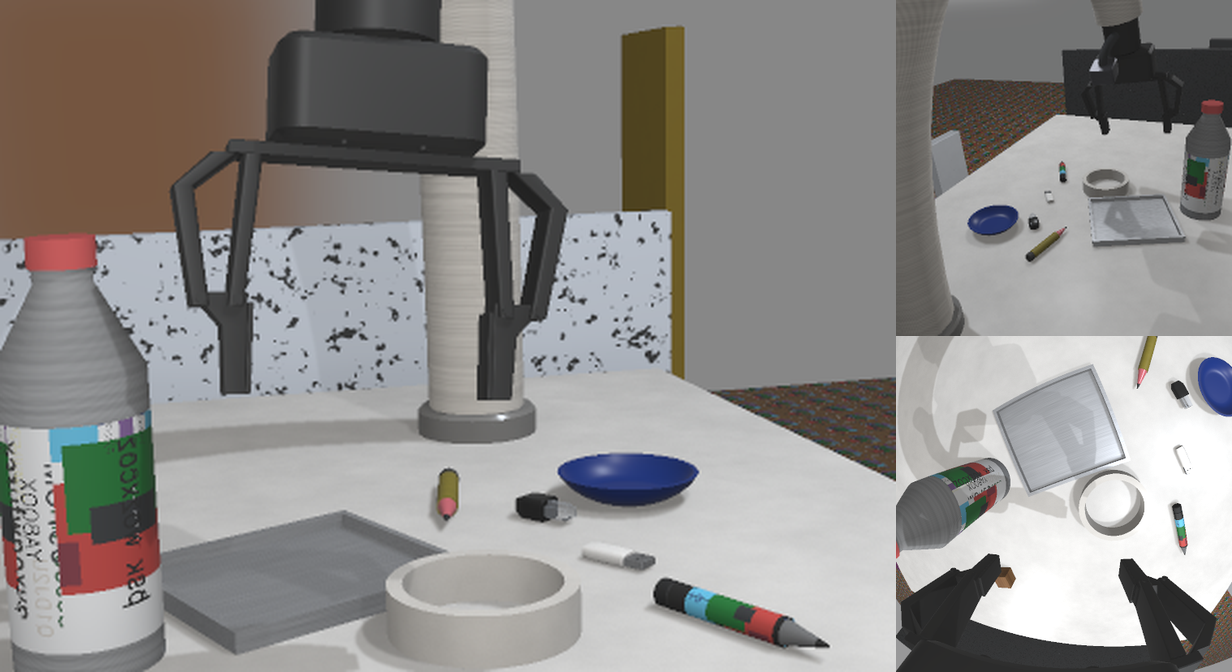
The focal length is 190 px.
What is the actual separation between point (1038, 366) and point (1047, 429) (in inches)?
3.55

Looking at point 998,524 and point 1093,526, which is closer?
point 1093,526

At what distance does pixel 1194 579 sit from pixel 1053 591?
0.273 metres

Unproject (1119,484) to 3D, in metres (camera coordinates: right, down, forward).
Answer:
(0.073, -0.026, 0.234)

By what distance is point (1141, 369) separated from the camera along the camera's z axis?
0.166 m

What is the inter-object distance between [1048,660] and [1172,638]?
56.2cm

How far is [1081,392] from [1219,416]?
19.9 cm

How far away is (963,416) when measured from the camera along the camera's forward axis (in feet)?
0.758

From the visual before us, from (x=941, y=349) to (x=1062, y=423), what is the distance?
0.271m

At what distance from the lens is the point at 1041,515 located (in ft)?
0.881

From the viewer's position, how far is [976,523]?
0.969ft

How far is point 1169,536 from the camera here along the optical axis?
25.0 cm

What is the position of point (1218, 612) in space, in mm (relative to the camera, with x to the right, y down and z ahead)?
(1924, 1424, 1488)

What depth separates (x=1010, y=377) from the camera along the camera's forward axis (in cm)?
20.3

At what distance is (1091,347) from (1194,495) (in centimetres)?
25.0

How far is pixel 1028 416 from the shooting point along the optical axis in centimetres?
21.8

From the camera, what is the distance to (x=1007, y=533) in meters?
0.291

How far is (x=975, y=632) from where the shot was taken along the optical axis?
18.91 inches

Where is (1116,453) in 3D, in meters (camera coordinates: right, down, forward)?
(0.065, -0.062, 0.218)
